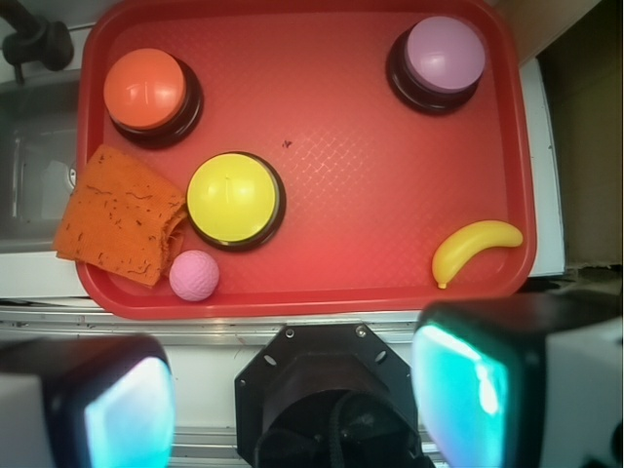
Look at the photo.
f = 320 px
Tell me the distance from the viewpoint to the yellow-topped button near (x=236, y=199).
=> 25.1 centimeters
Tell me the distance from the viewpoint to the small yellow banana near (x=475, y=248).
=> 26.4 centimeters
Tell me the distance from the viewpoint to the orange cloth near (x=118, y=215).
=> 25.3 centimeters
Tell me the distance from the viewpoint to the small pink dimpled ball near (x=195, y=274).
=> 25.2 centimeters
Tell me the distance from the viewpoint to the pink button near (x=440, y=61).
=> 25.8 centimeters
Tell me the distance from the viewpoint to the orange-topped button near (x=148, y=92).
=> 25.5 centimeters
